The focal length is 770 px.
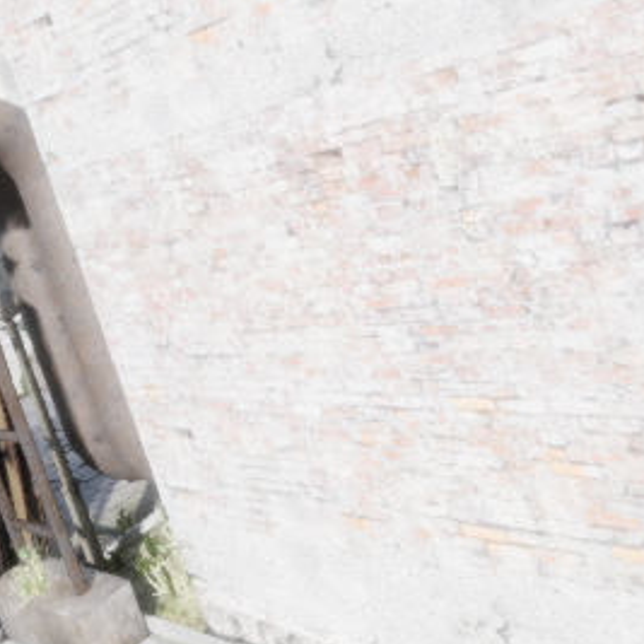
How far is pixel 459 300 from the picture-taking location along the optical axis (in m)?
4.38

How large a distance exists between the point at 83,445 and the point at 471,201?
239 inches

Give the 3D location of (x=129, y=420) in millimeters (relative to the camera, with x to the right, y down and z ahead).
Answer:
(-1921, 916, 8057)

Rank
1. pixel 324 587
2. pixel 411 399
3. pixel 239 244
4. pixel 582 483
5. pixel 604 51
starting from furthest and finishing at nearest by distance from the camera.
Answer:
pixel 324 587 → pixel 239 244 → pixel 411 399 → pixel 582 483 → pixel 604 51

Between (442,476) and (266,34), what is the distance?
9.63ft

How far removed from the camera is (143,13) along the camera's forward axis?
5.03 m

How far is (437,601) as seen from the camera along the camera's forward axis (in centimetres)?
553

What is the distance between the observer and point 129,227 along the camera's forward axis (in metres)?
6.08

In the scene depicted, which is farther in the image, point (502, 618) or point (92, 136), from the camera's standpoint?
point (92, 136)

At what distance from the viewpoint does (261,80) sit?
462cm

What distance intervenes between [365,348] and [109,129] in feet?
8.55

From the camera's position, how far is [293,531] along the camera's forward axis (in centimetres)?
626

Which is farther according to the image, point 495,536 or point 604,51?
point 495,536

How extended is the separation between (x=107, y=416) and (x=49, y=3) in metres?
4.12

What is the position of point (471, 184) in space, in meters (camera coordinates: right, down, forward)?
(0.80, -0.75, 4.02)

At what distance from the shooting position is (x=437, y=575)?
5.42 m

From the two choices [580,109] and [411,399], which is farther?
[411,399]

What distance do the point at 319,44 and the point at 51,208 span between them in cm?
415

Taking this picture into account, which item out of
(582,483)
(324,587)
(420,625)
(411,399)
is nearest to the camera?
(582,483)

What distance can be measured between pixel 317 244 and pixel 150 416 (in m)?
2.80

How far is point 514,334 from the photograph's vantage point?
13.9 ft

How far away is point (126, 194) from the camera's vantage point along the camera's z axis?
5.93 m

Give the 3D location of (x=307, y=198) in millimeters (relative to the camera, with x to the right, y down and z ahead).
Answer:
(-89, -795, 4787)
